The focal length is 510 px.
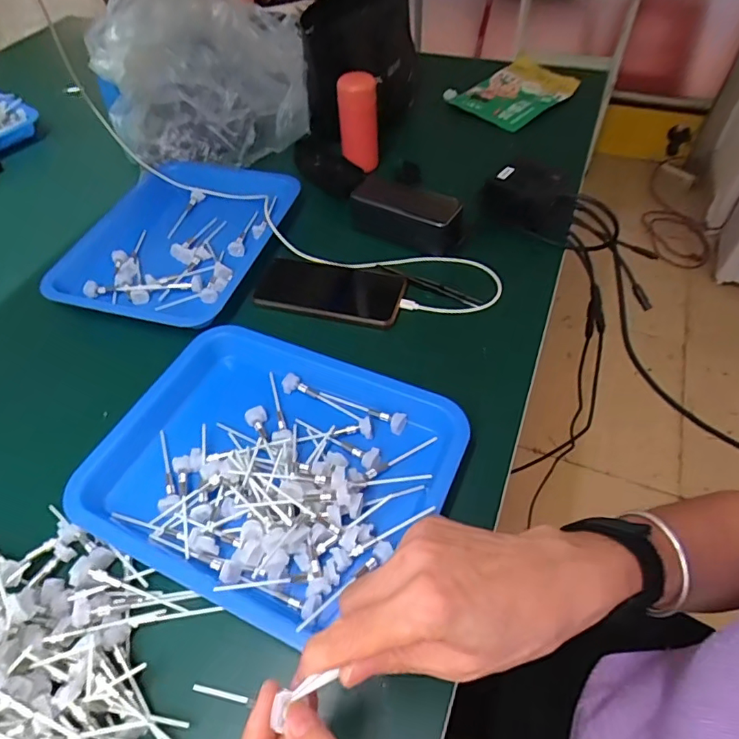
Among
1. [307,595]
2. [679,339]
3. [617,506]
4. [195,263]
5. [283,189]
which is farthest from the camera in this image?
[679,339]

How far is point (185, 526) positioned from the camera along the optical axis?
1.328 feet

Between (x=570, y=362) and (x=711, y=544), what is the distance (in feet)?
4.312

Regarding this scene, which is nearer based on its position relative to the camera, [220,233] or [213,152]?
[220,233]

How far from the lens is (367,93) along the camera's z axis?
65.6 centimetres

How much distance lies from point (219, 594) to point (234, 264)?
0.390 meters

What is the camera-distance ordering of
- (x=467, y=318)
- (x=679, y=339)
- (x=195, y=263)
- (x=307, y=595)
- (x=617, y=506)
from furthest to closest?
(x=679, y=339) > (x=617, y=506) > (x=195, y=263) > (x=467, y=318) > (x=307, y=595)

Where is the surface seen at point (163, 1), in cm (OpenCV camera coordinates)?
(-28.6, -51.1, 70.5)

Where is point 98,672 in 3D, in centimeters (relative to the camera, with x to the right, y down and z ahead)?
(-17.6, 19.7, 33.1)

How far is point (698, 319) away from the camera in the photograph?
1645 mm

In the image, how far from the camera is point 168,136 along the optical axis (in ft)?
2.377

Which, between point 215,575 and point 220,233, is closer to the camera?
point 215,575

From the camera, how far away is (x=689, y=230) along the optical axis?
2.048 m

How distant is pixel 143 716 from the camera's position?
0.324 m

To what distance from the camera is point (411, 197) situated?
61.3 centimetres

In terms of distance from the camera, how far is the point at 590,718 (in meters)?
0.398

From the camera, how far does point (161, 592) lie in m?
0.378

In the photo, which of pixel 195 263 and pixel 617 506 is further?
pixel 617 506

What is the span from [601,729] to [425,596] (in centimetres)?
27.6

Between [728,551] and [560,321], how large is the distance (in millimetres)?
1428

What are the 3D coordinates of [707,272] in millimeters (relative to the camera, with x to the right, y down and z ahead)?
(1251, -359, 1881)

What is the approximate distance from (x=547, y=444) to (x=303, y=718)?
4.395ft

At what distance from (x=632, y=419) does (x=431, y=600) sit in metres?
1.321
